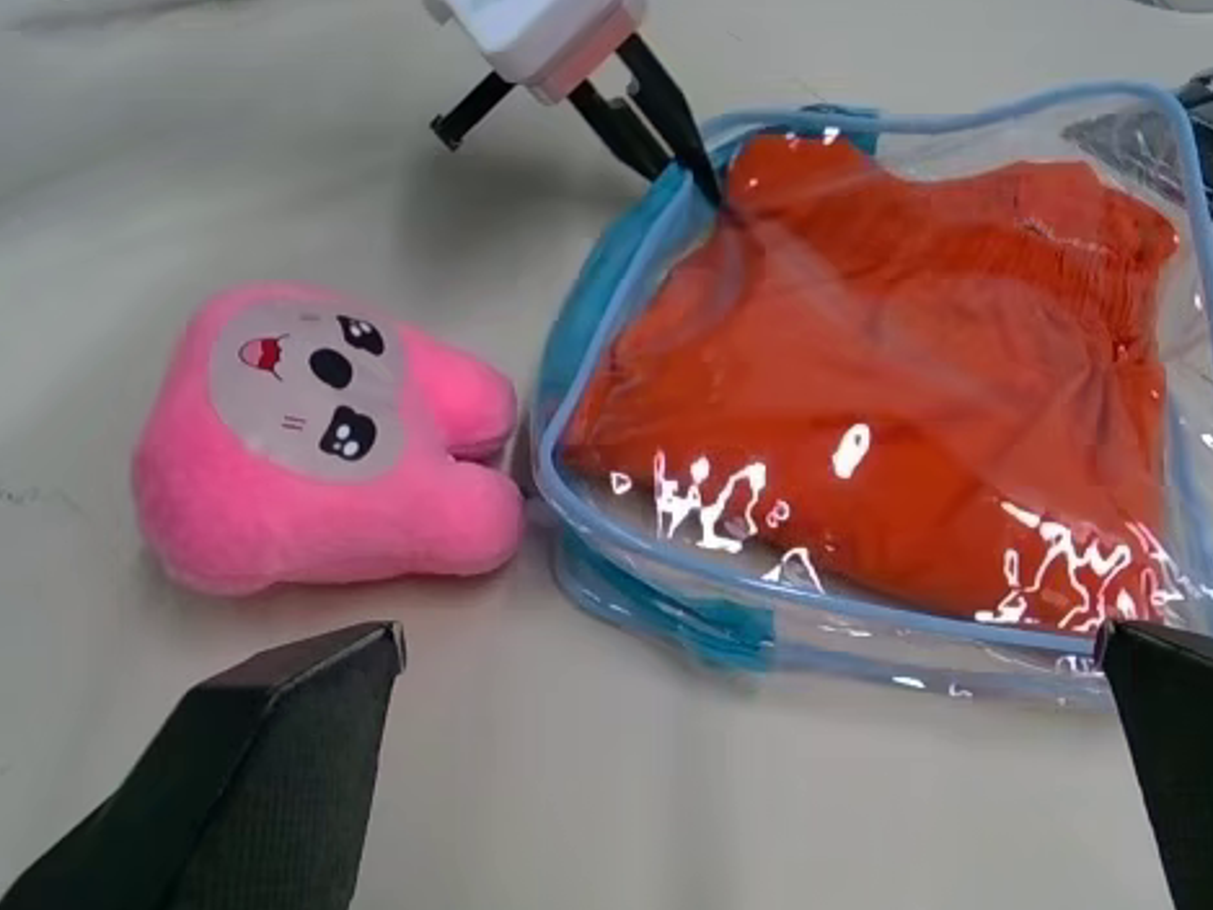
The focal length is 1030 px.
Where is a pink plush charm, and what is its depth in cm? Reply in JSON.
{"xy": [311, 427], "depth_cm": 22.6}
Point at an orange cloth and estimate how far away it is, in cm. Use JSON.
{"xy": [927, 355], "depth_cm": 29.1}
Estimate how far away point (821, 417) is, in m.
0.275
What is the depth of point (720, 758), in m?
0.238
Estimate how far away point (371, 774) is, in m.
0.095
